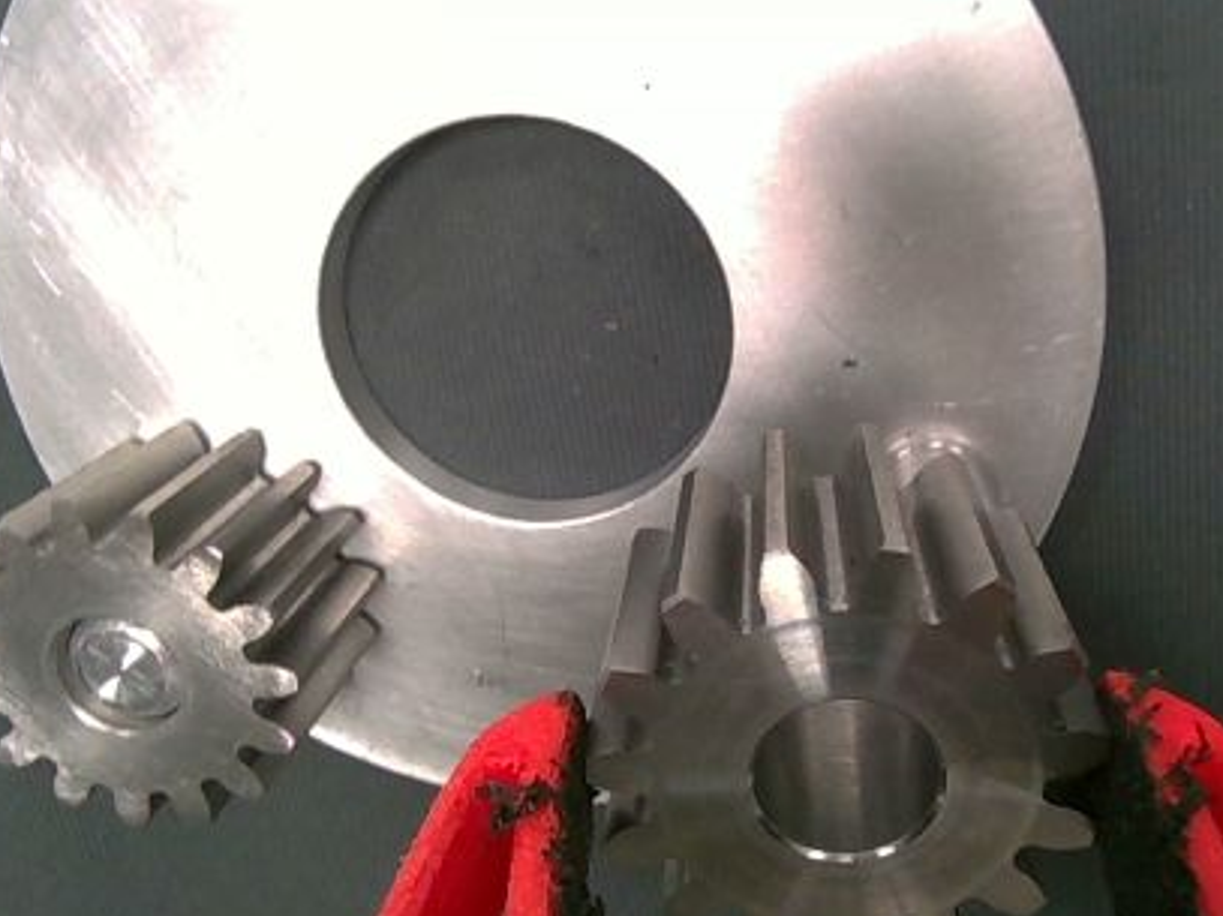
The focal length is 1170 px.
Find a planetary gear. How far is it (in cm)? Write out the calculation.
Location: (848, 755)
Endpoints: (605, 658), (1108, 747)
Apparent size = √((1108 − 605)² + (747 − 658)²) = 511 px
Real size ≈ 3.9 cm
Distance from the camera = focal length × real size ÷ apparent size = 1170 × 3.9 ÷ 511 = 8.9 cm
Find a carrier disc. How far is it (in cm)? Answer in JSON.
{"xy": [671, 37], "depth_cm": 12.5}
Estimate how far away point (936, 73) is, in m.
0.124
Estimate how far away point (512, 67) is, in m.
0.127
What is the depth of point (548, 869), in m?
0.077
